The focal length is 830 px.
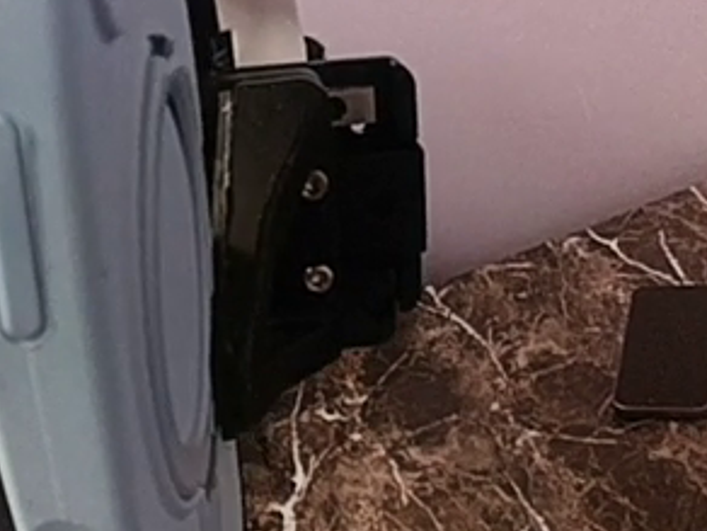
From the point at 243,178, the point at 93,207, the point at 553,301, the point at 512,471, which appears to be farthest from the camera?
the point at 553,301

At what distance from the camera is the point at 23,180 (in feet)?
0.18

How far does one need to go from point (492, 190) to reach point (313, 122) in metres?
0.63

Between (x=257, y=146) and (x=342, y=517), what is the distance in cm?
43.3

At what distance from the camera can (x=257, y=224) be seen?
0.469ft

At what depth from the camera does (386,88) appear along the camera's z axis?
19.9cm

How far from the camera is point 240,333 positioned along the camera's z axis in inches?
5.16

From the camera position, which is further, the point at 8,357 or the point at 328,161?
the point at 328,161

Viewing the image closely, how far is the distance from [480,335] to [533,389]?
0.09 metres

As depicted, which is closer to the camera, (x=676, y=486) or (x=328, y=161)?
(x=328, y=161)

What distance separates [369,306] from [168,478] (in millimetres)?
126

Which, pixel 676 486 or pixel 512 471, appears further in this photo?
pixel 512 471

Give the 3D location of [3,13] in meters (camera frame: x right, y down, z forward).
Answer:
(-0.024, -0.017, 0.051)

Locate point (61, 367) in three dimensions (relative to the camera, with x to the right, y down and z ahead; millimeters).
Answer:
(-23, 8, 62)

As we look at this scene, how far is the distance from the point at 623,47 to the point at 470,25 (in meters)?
0.16

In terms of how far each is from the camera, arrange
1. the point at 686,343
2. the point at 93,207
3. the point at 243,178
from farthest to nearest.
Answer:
1. the point at 686,343
2. the point at 243,178
3. the point at 93,207

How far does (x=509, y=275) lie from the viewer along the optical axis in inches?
29.07

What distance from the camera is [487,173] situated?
773 mm

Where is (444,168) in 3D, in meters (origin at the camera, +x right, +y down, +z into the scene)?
(0.085, -0.088, 0.762)

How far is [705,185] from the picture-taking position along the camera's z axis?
764 mm

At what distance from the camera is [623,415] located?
54.8 centimetres

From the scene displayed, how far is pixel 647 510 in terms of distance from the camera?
1.569 feet

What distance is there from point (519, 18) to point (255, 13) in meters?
0.58
